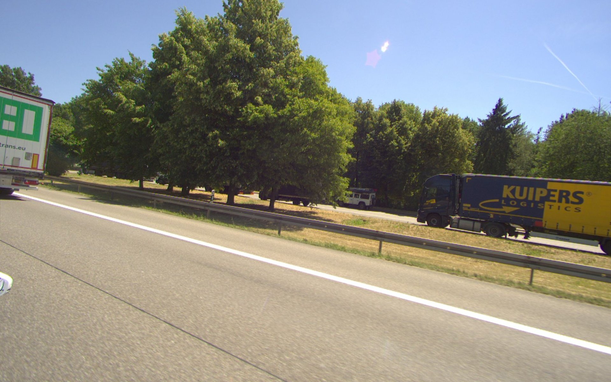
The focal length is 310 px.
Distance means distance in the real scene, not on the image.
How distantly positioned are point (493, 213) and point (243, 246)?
59.7 ft

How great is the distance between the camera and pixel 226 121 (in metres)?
20.0

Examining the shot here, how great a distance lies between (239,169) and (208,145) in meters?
2.28

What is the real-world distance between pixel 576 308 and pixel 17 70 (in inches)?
2660

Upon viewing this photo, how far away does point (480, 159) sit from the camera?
210ft

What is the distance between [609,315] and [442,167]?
32541 millimetres

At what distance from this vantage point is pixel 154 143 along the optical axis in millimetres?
22656

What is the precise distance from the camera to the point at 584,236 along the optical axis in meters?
18.1

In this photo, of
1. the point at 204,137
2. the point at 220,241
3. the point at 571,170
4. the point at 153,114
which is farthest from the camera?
the point at 571,170

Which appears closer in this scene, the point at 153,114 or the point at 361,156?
the point at 153,114

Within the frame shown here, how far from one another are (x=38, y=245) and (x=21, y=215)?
4.46 metres

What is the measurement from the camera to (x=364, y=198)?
36.2 meters

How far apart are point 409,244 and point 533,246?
12307mm

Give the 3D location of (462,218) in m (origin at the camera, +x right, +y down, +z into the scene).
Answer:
(10.80, 1.29, 21.84)

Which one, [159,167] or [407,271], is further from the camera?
[159,167]

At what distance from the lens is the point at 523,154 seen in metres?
57.5

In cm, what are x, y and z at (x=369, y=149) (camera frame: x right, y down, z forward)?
(797, -614, 3965)

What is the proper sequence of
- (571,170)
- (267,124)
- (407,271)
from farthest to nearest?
(571,170) → (267,124) → (407,271)

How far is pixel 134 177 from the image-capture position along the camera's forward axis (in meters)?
24.6

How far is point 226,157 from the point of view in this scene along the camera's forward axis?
19.3 metres

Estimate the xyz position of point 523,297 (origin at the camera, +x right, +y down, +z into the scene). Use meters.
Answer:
(4.70, 2.04, 6.83)

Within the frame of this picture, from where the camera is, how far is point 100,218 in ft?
34.6
